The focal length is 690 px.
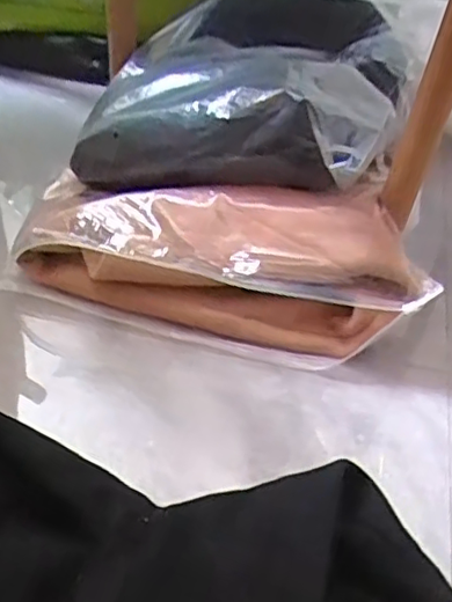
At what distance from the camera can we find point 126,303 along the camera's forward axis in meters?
0.646

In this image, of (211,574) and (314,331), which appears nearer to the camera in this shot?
(211,574)

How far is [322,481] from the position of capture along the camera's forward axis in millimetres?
474

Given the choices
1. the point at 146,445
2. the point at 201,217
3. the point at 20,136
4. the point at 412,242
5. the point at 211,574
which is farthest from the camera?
the point at 20,136

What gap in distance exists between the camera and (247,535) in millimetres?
462

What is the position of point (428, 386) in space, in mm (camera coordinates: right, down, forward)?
(186, 79, 641)

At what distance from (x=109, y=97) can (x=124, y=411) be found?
1.067ft

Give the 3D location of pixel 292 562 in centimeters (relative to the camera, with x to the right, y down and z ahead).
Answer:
(4.5, 17.5, 45.6)

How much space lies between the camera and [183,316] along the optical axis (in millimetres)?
639

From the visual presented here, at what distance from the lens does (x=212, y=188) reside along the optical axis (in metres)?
0.634

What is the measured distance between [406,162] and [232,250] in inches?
7.50

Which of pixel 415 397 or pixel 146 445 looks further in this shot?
pixel 415 397

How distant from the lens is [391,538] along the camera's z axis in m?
0.462

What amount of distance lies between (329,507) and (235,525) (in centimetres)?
6.5

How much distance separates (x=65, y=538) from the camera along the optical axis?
0.458 m

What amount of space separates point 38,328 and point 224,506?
0.261 meters

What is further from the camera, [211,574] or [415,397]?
[415,397]

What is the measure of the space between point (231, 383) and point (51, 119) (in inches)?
18.44

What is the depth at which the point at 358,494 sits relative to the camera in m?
0.472

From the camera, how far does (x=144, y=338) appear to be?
63.8cm

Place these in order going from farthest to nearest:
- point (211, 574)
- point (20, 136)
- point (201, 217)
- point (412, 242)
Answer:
point (20, 136)
point (412, 242)
point (201, 217)
point (211, 574)

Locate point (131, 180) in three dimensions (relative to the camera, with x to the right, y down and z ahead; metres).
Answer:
(-0.091, -0.116, 0.675)
